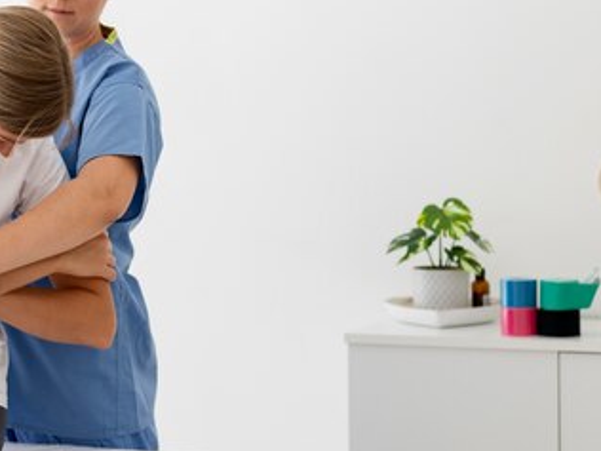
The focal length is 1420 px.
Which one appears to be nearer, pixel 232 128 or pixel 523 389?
pixel 523 389

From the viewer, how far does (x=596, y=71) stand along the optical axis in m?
2.76

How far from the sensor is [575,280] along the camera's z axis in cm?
252

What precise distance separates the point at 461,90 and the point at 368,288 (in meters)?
0.45

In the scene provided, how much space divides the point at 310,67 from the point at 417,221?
43 centimetres

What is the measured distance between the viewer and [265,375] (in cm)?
304

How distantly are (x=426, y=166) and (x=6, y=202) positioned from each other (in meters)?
1.24

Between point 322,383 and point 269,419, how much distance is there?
0.15 meters

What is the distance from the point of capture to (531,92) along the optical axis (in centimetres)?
280

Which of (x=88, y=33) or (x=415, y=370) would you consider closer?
(x=88, y=33)

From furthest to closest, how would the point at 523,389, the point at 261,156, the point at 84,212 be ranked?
the point at 261,156, the point at 523,389, the point at 84,212

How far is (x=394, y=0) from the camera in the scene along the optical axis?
2895mm

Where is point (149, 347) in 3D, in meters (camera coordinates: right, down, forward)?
(-0.22, 0.18, 2.08)

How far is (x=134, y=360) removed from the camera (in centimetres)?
203

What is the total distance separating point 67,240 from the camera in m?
1.78

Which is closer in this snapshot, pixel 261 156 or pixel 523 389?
pixel 523 389

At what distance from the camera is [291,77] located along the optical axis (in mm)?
2973

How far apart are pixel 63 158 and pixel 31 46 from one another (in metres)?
0.34

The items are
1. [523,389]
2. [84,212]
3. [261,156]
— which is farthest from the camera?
[261,156]

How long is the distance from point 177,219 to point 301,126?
0.35 meters

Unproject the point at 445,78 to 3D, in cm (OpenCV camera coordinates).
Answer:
(29, -29, 286)

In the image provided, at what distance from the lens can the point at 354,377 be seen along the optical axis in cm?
254

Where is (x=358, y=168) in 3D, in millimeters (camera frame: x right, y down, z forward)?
(119, -117, 2929)
